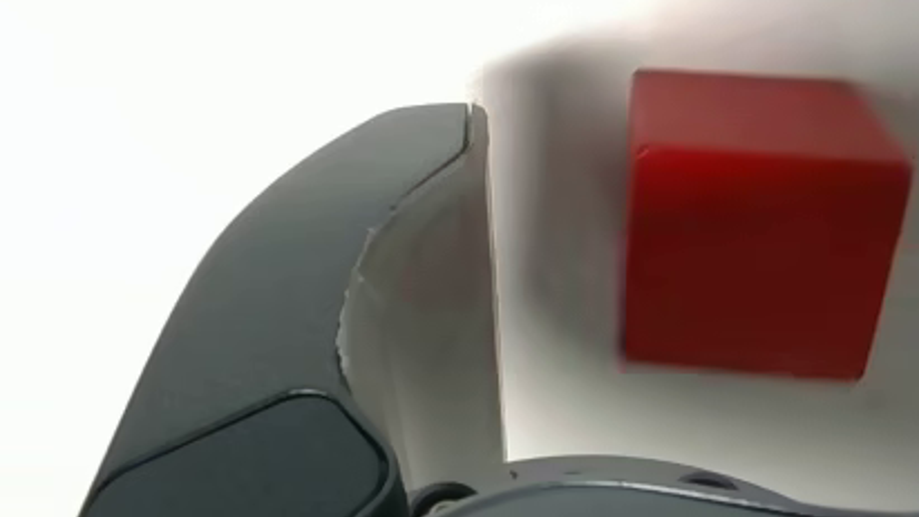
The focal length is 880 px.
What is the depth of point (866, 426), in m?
0.191
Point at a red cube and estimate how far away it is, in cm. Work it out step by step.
Pixel: (761, 222)
Edges: (626, 218), (898, 234)
Size in the image = sqrt((898 - 626)**2 + (234 - 218)**2) = 272 px
Physical size ~ 3.9 cm
Distance = focal length * physical size / size in the image = 880 * 3.9 / 272 = 12.6 cm
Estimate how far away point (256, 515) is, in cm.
6.6
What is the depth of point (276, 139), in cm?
18.5
